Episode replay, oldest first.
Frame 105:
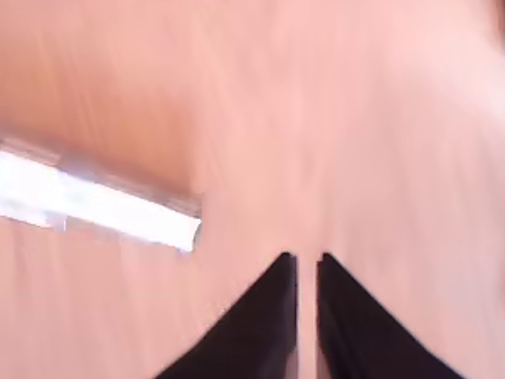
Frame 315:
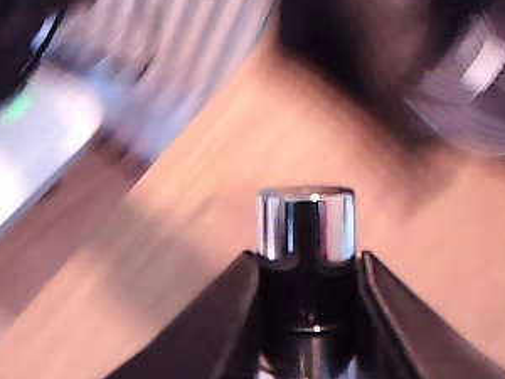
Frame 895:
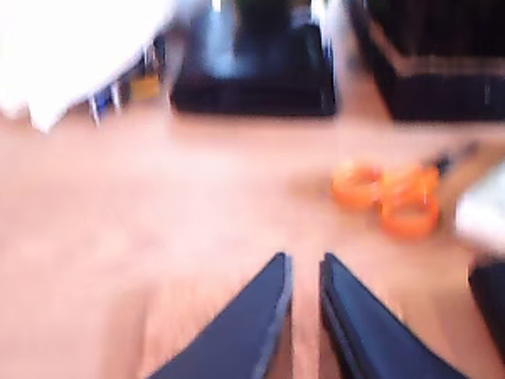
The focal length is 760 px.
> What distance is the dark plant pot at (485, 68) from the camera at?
Roughly 401 mm.
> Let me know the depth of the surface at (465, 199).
Roughly 346 mm.
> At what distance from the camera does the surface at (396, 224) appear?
Roughly 346 mm.
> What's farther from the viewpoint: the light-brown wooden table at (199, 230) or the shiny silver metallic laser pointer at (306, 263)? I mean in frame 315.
The light-brown wooden table.
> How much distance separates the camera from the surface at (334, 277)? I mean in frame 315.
Roughly 120 mm.
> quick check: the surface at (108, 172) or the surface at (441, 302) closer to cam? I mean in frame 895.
The surface at (441, 302).
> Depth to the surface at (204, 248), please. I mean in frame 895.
Roughly 343 mm.
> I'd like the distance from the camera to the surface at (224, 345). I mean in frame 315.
Roughly 99 mm.
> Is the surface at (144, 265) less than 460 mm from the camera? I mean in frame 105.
Yes.
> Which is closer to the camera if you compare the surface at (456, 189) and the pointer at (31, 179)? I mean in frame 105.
The pointer at (31, 179).
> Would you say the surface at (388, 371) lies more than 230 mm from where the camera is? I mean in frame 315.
No.
